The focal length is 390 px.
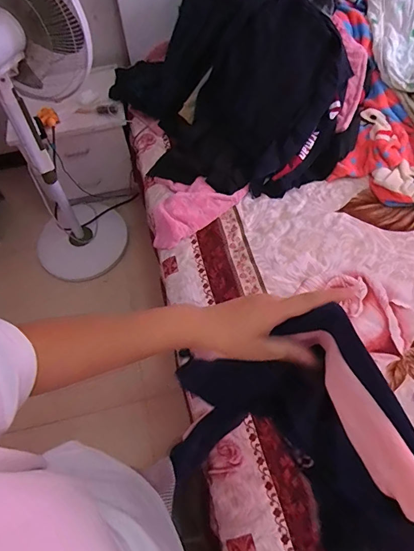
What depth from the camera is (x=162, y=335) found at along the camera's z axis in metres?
0.41

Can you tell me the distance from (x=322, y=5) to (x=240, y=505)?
1707 millimetres

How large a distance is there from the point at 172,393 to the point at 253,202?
78.6 cm

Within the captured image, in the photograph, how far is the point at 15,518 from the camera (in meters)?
0.25

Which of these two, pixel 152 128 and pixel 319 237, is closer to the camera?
pixel 319 237

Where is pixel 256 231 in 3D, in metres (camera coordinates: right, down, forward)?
(0.154, -0.143, 1.234)

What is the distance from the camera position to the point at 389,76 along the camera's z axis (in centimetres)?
140.8

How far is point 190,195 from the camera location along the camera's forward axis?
1254 mm

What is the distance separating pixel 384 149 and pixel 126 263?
1.14 metres

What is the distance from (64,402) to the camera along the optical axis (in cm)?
146.8

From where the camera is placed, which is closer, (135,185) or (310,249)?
(310,249)

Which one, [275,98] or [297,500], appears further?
[275,98]

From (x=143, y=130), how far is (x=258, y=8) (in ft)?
1.88

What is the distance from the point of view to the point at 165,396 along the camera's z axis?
152.3 cm

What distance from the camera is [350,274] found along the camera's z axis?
3.771 ft

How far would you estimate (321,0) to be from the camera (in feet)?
4.82

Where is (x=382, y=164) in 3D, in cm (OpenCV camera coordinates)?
(57.9, -36.8, 128.6)

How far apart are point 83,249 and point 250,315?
1586 millimetres

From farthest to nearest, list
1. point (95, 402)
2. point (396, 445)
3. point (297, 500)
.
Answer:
1. point (95, 402)
2. point (297, 500)
3. point (396, 445)

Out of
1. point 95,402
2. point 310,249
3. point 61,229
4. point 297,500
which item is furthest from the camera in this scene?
point 61,229

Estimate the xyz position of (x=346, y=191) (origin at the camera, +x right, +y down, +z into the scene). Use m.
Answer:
(0.459, -0.280, 1.288)

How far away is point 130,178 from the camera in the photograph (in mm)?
1866

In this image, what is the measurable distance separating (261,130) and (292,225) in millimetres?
365
